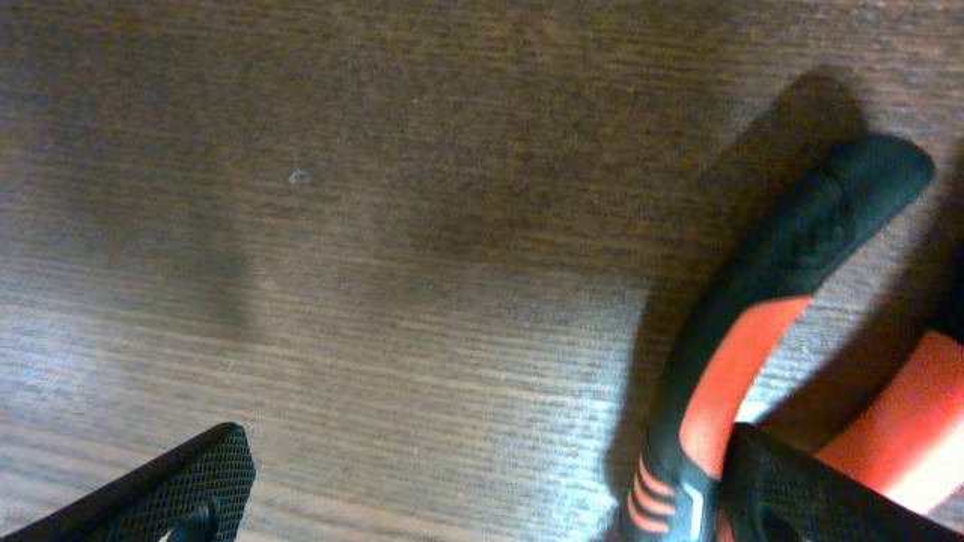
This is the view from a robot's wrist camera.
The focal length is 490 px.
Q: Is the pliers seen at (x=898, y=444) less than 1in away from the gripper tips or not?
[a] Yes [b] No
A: [b] No
